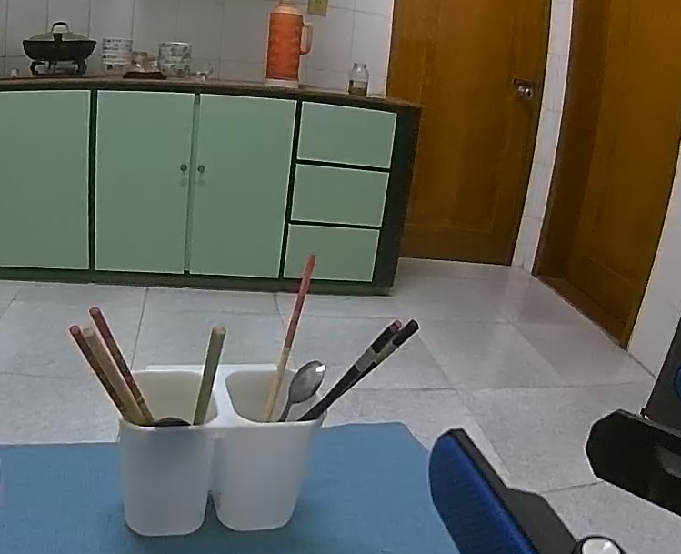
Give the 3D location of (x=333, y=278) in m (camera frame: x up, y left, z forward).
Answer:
(-0.007, 0.029, 2.267)

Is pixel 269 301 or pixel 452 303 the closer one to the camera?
pixel 269 301

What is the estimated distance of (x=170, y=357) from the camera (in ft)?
5.35

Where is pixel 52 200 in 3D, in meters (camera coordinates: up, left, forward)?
(0.295, 1.063, 1.877)

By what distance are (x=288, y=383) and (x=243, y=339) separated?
1.39 metres

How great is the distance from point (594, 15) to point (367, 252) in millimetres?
1824

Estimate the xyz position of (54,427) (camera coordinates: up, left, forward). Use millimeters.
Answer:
(-374, 690, 1207)

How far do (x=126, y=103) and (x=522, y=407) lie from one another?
1.69m

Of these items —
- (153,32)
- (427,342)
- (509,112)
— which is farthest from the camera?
(509,112)

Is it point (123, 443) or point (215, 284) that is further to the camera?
point (215, 284)

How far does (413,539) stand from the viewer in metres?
0.45

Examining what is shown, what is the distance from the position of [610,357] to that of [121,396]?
2.25 metres

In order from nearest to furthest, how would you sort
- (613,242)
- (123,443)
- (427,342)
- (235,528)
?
(123,443), (235,528), (427,342), (613,242)

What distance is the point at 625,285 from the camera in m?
2.43

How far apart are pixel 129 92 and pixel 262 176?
1.898ft

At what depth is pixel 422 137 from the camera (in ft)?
8.95

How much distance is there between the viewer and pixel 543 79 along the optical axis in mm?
2783

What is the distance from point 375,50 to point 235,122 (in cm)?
94.6

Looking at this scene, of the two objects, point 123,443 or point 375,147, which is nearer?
point 123,443

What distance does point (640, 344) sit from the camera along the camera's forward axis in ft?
7.13

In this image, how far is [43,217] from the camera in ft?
6.20

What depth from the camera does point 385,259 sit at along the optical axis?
2.29m

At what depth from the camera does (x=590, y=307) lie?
2.62 m
